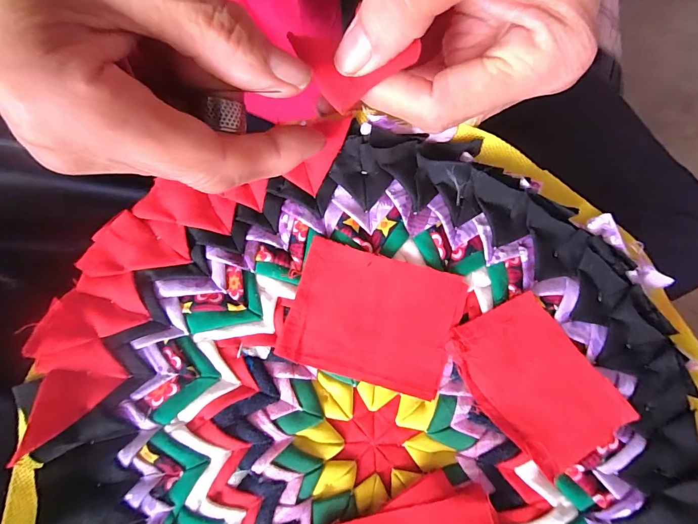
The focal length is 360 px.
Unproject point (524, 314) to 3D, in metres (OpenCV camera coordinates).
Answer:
(0.077, 0.023, 0.158)

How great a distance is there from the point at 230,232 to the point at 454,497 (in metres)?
0.147

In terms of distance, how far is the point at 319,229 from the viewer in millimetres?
166

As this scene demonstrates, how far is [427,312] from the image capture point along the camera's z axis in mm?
159

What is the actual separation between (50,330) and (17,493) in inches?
2.66

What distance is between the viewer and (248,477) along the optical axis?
151mm

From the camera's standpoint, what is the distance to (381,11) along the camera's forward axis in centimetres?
12.3

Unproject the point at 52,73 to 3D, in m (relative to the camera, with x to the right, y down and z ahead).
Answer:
(-0.074, -0.047, 0.090)

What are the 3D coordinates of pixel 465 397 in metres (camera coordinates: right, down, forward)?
(0.050, 0.059, 0.155)

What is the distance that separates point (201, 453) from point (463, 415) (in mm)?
112

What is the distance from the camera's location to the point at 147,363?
0.516 feet

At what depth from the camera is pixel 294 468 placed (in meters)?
0.149

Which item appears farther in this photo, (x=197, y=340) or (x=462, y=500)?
(x=197, y=340)

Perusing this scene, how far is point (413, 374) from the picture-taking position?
6.16 inches

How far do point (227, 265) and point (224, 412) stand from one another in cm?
6.4

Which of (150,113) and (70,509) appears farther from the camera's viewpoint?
(70,509)

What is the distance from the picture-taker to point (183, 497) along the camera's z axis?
14.9 centimetres

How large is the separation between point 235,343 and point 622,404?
6.52 inches

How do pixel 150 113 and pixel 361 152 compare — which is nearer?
pixel 150 113

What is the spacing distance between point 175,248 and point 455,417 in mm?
145

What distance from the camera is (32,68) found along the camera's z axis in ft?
0.290
